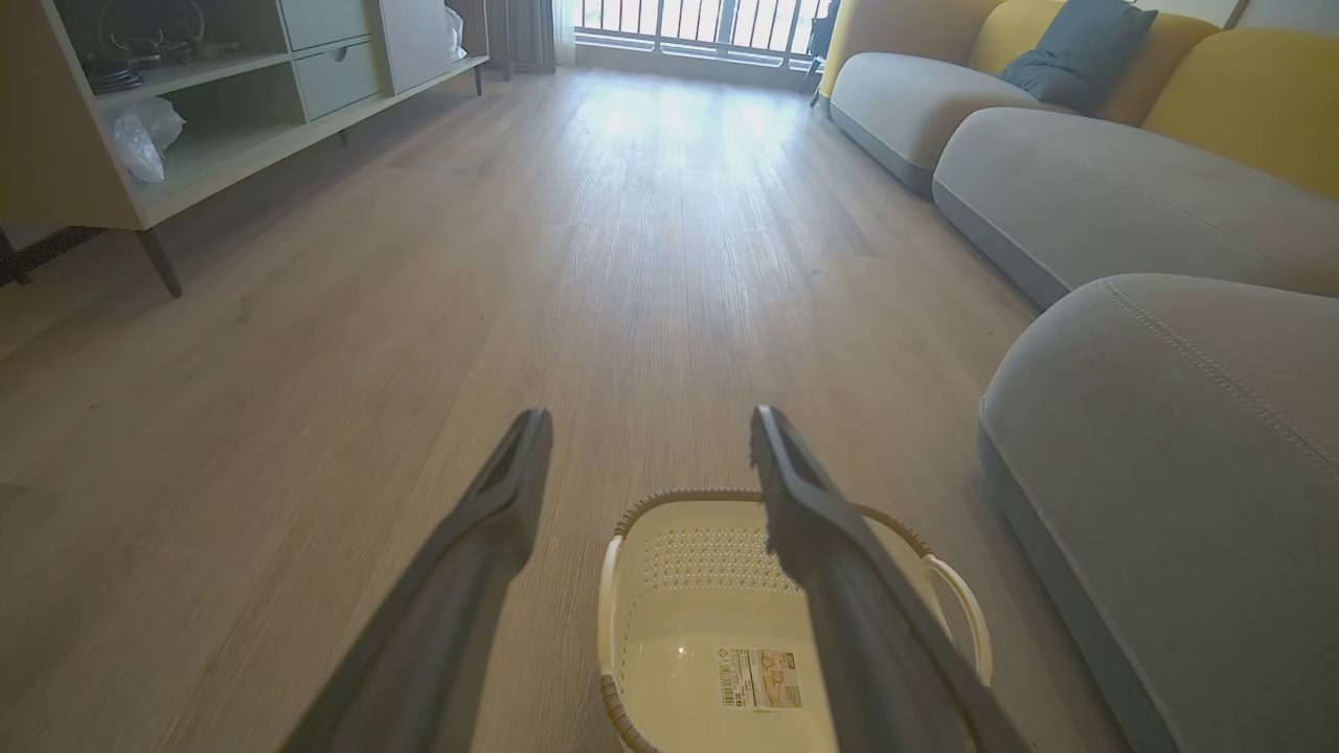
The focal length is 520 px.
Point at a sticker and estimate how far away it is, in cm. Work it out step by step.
Pixel: (755, 670)
Edges: (718, 678), (798, 678)
Apparent size = 798 - 718 = 80 px
Real size: about 8.0 cm
Distance from the camera = focal length * real size / apparent size = 520 * 8.0 / 80 = 52.0 cm
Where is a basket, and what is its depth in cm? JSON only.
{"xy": [704, 644], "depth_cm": 51.9}
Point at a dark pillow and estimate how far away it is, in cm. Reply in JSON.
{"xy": [1075, 64], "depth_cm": 155.9}
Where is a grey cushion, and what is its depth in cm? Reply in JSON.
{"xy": [1159, 406], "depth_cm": 44.3}
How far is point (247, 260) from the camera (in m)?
1.037
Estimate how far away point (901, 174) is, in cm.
180.8
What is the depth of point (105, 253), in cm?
101.3
